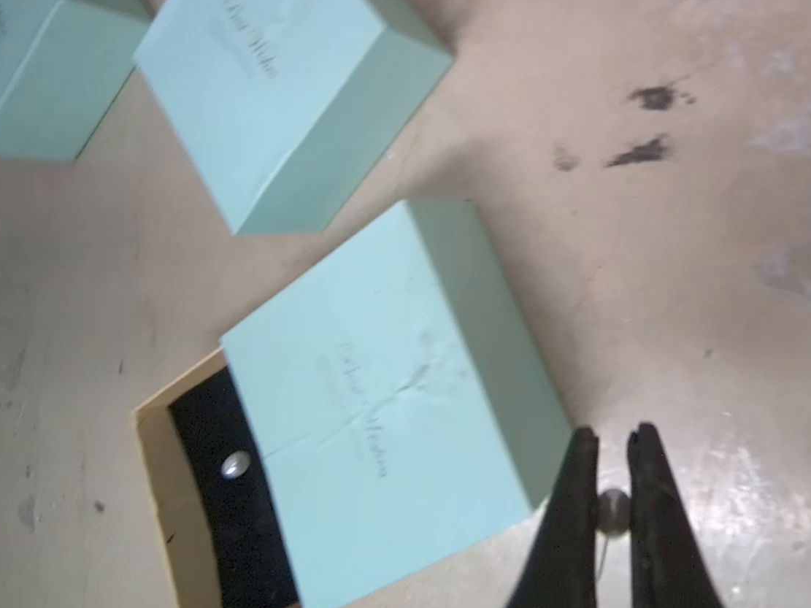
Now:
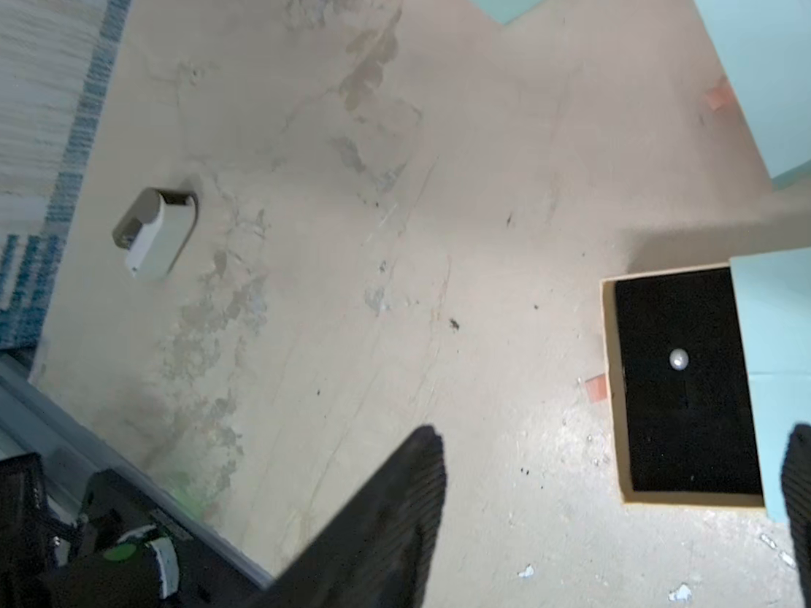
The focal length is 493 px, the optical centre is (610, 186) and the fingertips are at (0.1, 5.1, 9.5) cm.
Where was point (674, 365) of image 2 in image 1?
[228, 475]
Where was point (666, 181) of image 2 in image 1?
[236, 262]
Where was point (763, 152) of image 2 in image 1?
[223, 209]
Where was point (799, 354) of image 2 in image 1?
[295, 417]
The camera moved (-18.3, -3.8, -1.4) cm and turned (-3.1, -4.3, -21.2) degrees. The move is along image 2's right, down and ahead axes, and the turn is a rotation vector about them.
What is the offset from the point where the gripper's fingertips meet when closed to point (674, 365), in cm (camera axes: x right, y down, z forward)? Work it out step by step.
Same point in image 1: (228, 475)
Lens distortion: small
With the camera's turn undone = (228, 475) rotated by (3.1, 4.3, 21.2) degrees = (224, 288)
Parallax in x = 224 - 674 = -450 px
Pixels from centre = 224 - 610 = -386 px
Depth = (focal length · move right - pixels from centre · move ahead) / parallax = (493 · (-18.3) - (-386) · (-1.4)) / (-450) = (-9021.9 - 540.4) / (-450) = -9562.3 / (-450) = 21.2 cm
Right of the camera ≈ 2.8 cm
Down from the camera ≈ 7.2 cm
Offset = (right, down, depth) - fingertips = (2.8, 7.2, 21.2) - (0.1, 5.1, 9.5) = (2.7, 2.1, 11.7) cm
Between the fingers? no
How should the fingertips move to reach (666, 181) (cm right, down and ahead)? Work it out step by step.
Same point in image 1: (236, 262)
Lens distortion: small
With the camera's turn undone = (236, 262) rotated by (3.1, 4.3, 21.2) degrees = (293, 106)
Parallax in x = 293 - 666 = -373 px
Pixels from centre = 293 - 610 = -317 px
Depth = (focal length · move right - pixels from centre · move ahead) / parallax = (493 · (-18.3) - (-317) · (-1.4)) / (-373) = (-9021.9 - 443.8) / (-373) = -9465.7 / (-373) = 25.4 cm
Right of the camera = (x - centre x) · depth / focal length = (666 - 610) · 25.4 / 493 = 2.9 cm
Down from the camera = (y - centre y) · depth / focal length = (181 - 186) · 25.4 / 493 = -0.3 cm
Offset = (right, down, depth) - fingertips = (2.9, -0.3, 25.4) - (0.1, 5.1, 9.5) = (2.8, -5.4, 15.9) cm
Between the fingers? no
